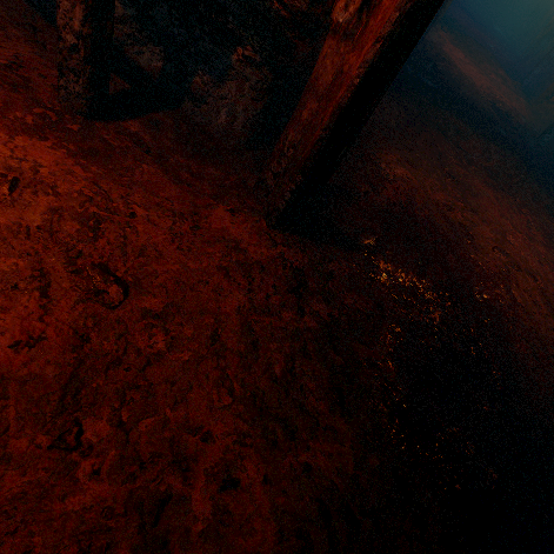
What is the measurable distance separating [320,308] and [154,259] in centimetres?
117

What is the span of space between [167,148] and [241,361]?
74.9 inches

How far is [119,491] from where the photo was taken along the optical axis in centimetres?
169

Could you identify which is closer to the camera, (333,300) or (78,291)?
(78,291)

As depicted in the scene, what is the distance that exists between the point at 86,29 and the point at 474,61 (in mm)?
13244

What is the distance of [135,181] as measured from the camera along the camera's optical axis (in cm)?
271

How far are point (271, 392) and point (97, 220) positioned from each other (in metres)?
1.44

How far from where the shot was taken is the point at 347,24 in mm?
2053

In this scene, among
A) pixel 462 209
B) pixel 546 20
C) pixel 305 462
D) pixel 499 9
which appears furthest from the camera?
pixel 499 9

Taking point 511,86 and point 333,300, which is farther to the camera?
point 511,86

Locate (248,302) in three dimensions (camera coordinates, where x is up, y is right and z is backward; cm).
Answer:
(-17, -18, -250)

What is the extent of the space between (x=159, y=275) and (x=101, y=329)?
0.48 m

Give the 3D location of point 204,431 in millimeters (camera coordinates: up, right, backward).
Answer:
(-782, -362, -1930)

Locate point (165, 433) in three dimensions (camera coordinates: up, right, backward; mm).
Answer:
(-770, -540, -1889)

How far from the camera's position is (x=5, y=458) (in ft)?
5.35

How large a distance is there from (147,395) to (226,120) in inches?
97.1

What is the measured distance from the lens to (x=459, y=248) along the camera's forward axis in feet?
13.4

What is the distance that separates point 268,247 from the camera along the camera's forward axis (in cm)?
278

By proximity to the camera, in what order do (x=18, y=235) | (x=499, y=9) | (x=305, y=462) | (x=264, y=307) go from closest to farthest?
(x=305, y=462) < (x=18, y=235) < (x=264, y=307) < (x=499, y=9)

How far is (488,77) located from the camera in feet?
37.0

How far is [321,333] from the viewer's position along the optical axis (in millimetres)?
2629

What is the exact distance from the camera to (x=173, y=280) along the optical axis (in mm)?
2417
